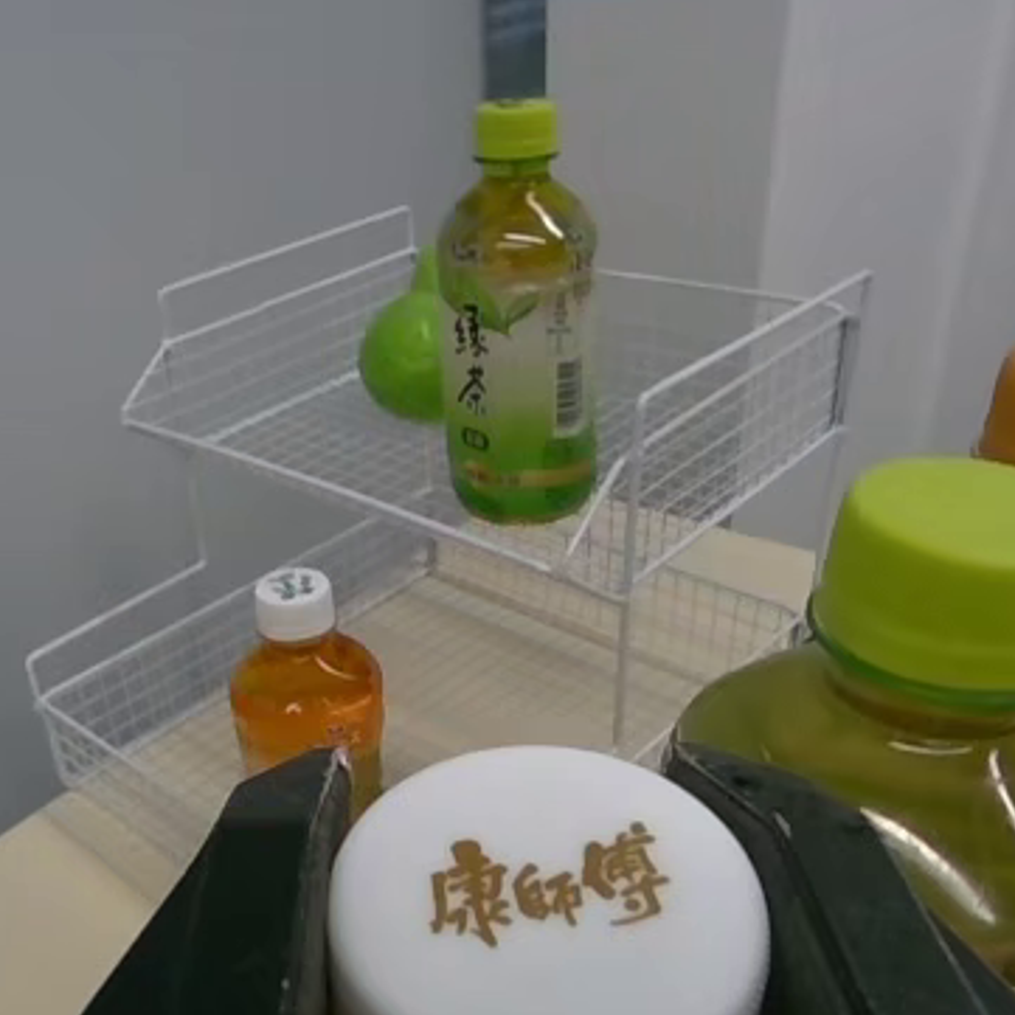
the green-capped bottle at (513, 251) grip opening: 2 in
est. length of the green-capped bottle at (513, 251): 6 in
